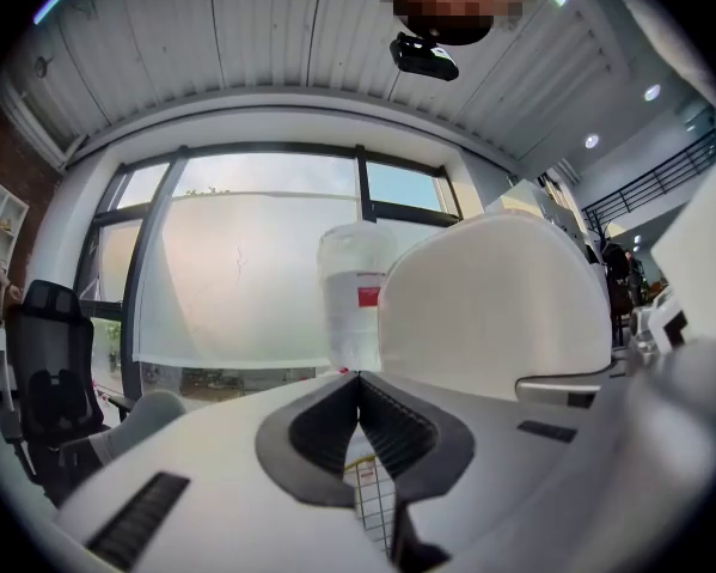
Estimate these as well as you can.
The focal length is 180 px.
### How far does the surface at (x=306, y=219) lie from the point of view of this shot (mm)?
about 1160 millimeters

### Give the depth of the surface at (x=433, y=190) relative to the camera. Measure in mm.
about 1587 millimeters

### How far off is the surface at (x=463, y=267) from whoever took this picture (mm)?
about 170 millimeters

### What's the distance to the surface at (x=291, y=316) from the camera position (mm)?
about 1018 millimeters

